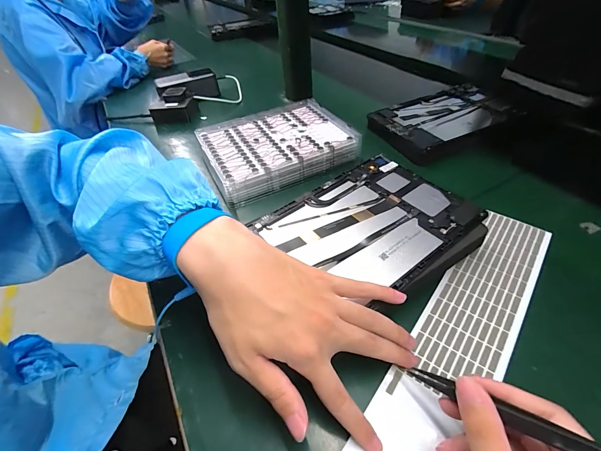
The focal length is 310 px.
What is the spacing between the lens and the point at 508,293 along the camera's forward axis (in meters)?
0.29

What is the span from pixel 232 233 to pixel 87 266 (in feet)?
4.18

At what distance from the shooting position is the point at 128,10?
102.9 centimetres

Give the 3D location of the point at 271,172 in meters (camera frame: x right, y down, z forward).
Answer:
(-0.040, -0.073, 0.420)

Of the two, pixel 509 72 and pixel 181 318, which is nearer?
pixel 181 318

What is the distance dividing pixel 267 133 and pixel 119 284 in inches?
21.19

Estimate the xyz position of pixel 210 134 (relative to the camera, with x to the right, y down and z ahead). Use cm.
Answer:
(-14.6, -14.7, 50.1)

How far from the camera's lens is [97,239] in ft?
0.75

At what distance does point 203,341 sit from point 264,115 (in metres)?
0.39

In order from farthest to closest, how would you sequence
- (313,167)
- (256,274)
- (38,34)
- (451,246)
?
(38,34) → (313,167) → (451,246) → (256,274)

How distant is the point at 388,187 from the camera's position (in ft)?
1.17

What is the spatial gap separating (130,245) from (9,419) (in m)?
0.16

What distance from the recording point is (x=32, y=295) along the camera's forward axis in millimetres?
1146

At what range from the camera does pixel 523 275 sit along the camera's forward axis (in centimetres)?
30.8

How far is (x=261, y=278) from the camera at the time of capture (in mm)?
205

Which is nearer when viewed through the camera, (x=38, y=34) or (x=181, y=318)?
(x=181, y=318)

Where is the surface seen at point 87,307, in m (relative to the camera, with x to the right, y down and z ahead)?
(-0.817, 0.313, 1.186)

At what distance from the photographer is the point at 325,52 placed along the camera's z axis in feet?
3.40

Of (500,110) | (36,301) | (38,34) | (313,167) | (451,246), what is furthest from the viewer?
(36,301)

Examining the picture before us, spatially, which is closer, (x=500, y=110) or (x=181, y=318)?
(x=181, y=318)

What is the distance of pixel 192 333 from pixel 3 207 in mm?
188

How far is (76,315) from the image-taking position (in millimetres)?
1163

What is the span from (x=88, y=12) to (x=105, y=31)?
6.4 cm
